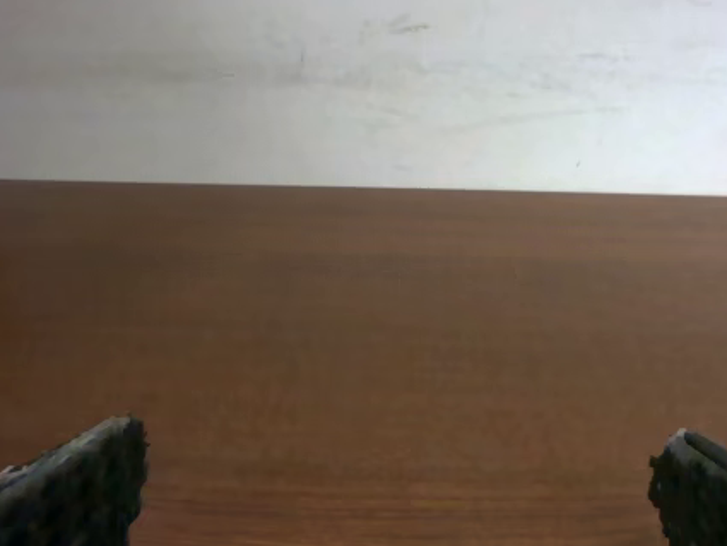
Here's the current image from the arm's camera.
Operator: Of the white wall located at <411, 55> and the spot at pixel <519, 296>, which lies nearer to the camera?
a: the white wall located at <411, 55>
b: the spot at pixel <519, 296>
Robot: b
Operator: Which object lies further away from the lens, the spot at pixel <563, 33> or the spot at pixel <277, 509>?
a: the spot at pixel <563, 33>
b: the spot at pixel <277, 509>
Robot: a
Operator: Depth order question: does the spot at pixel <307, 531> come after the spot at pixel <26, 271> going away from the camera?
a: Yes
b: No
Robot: b
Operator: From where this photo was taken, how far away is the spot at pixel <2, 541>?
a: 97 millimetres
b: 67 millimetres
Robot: b
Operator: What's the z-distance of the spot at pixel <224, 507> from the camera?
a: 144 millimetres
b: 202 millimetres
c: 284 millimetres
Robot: c
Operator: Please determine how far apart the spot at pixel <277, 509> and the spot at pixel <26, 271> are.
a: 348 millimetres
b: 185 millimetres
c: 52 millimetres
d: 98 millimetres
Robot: a
